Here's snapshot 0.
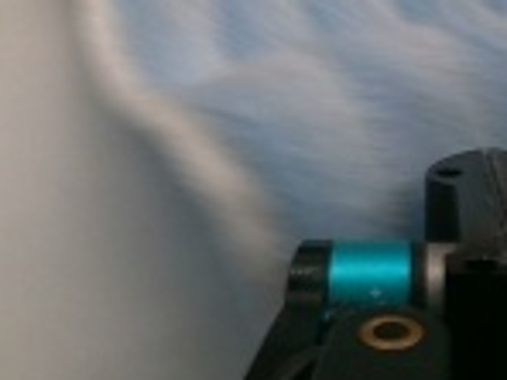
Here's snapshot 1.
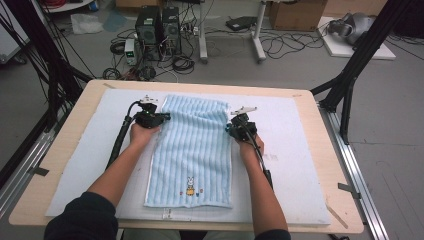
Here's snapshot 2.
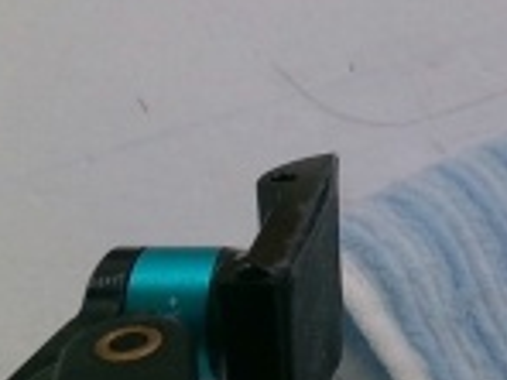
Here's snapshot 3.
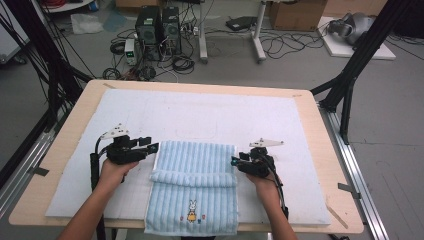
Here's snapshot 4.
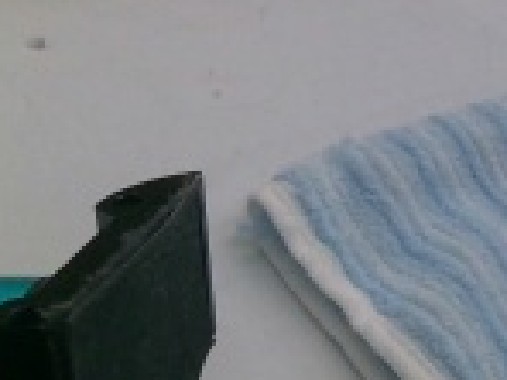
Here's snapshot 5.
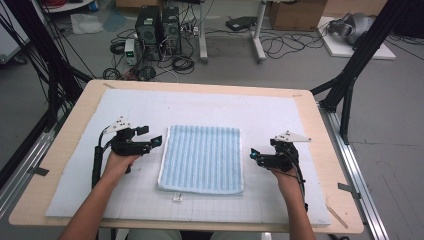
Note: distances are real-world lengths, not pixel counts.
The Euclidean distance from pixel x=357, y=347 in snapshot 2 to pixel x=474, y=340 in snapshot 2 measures 2.7cm.
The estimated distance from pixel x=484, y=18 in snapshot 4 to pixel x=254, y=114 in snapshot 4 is 14.1cm.
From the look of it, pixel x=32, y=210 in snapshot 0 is 13.0cm from the camera.
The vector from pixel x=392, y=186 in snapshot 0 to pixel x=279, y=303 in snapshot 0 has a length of 2.5cm.
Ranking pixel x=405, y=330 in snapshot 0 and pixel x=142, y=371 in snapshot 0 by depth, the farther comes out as pixel x=142, y=371 in snapshot 0.
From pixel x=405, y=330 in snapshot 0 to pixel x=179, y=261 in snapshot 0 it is 5.8cm.
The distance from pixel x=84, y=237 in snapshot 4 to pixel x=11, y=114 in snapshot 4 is 5.3cm.
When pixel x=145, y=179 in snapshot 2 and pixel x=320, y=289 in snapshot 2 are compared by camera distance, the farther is pixel x=145, y=179 in snapshot 2.
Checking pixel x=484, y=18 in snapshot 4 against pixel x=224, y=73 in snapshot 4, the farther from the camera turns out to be pixel x=484, y=18 in snapshot 4.
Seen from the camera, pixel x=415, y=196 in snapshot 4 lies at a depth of 21.9cm.
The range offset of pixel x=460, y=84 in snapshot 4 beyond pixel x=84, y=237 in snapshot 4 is 8.2cm.
